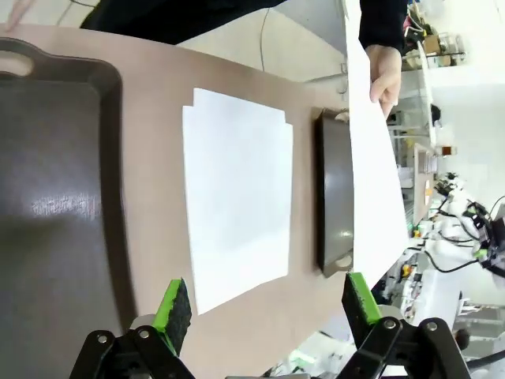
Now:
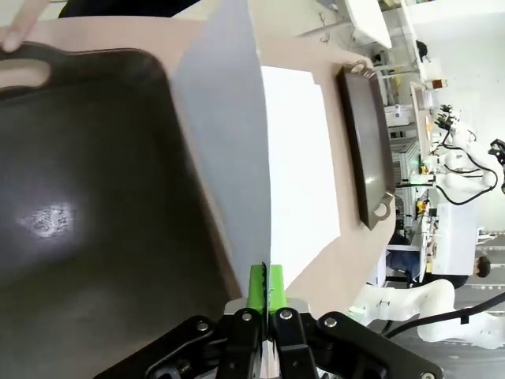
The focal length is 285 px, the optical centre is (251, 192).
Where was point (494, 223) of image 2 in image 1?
[481, 296]
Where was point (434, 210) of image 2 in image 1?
[419, 275]
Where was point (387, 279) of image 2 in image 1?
hidden
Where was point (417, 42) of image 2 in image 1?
[432, 105]
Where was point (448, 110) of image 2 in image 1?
[453, 178]
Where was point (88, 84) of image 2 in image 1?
[59, 83]
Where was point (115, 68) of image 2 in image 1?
[82, 74]
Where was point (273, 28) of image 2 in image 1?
[290, 70]
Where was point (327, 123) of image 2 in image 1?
[293, 163]
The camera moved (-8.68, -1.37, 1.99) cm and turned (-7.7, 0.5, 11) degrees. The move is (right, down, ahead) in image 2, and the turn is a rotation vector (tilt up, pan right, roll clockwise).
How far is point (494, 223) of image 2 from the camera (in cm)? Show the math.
Same point in image 1: (481, 296)
Lens distortion: too large to triangulate
Depth ~ 361.7 cm
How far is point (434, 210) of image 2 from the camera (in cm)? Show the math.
Same point in image 1: (419, 275)
Lens distortion: too large to triangulate
Depth ~ 218.4 cm
